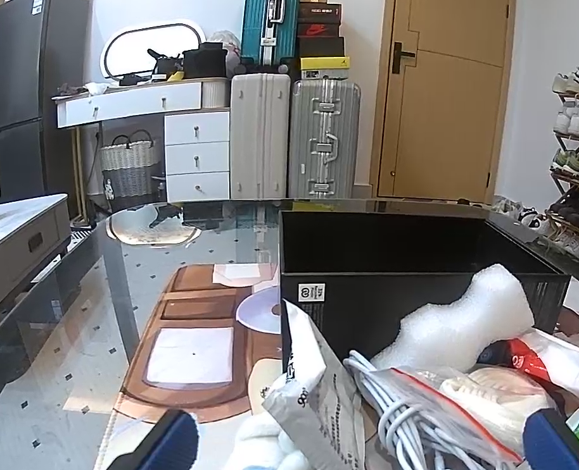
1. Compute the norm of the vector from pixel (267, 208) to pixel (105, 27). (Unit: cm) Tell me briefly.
The distance separating pixel (267, 208) and pixel (105, 27) is roughly 226.1 centimeters.
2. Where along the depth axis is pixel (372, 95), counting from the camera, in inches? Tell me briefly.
Pixel (372, 95) appears at a camera distance of 91.7 inches.
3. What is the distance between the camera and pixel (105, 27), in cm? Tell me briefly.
Pixel (105, 27) is at a depth of 204.2 centimeters.
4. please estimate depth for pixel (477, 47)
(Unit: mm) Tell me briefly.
Along the camera's viewing axis, pixel (477, 47) is 2206 millimeters out.
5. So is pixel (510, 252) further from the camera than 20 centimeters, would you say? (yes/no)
Yes
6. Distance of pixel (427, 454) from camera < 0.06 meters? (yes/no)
No
